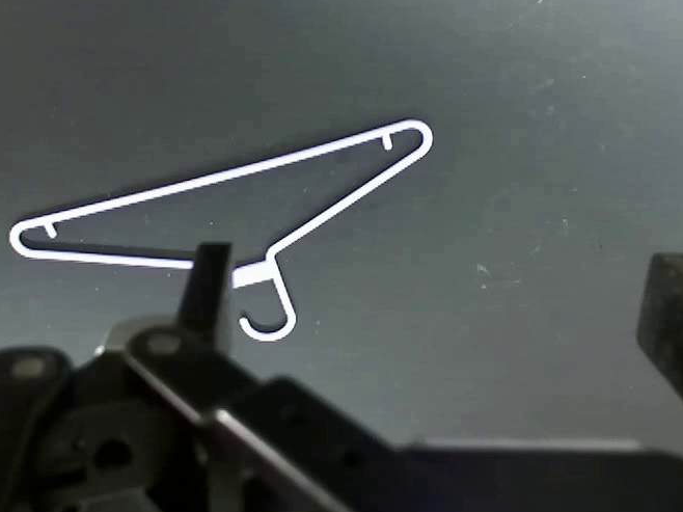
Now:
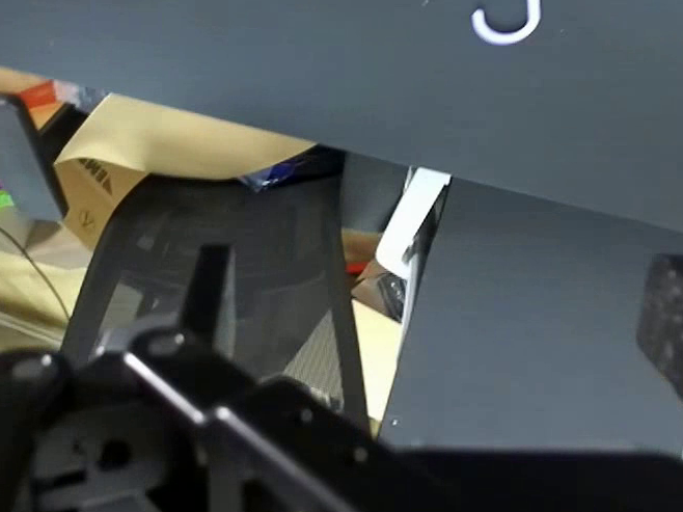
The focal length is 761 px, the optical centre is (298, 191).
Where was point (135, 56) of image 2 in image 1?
out of view
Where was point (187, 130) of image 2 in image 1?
hidden
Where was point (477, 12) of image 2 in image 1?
[244, 318]
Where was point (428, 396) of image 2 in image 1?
out of view
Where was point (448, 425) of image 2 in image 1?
out of view
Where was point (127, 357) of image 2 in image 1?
on the gripper
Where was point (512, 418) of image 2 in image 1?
out of view
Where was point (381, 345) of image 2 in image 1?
out of view
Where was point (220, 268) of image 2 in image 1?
on the gripper
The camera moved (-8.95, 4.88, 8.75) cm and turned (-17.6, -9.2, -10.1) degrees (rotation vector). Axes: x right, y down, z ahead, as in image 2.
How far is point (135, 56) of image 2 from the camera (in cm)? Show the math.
Match in image 1: out of view, so can't triangulate
Depth by eye ~ 78.0 cm
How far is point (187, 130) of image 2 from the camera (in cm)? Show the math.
Match in image 1: hidden, so can't triangulate
Depth by eye ~ 120.6 cm
